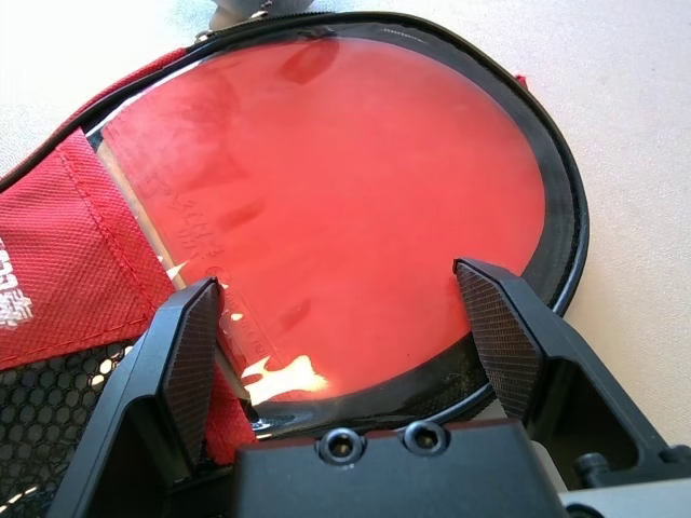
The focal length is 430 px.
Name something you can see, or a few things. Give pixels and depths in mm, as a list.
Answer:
- paddle (334,205): 139 mm

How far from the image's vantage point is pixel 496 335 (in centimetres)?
9.9

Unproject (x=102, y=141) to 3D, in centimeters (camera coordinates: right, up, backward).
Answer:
(-8.2, 4.1, -14.6)

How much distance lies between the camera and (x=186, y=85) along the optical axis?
0.159m

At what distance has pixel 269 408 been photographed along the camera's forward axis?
0.367 feet

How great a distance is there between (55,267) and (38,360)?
27mm

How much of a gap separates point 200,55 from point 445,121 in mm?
98

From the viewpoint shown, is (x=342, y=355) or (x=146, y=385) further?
(x=342, y=355)

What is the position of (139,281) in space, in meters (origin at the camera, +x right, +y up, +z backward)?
(-0.056, -0.006, -0.120)

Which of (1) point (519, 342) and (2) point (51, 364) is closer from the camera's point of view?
(1) point (519, 342)

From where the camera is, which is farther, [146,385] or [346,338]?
[346,338]

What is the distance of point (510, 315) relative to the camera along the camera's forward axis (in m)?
0.091

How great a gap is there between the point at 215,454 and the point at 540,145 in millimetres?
146

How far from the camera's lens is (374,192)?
14.2 centimetres

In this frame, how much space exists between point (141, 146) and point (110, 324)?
2.55 inches

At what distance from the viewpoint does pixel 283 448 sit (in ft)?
0.200

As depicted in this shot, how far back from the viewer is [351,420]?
0.112 meters

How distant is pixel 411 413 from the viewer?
0.372 ft
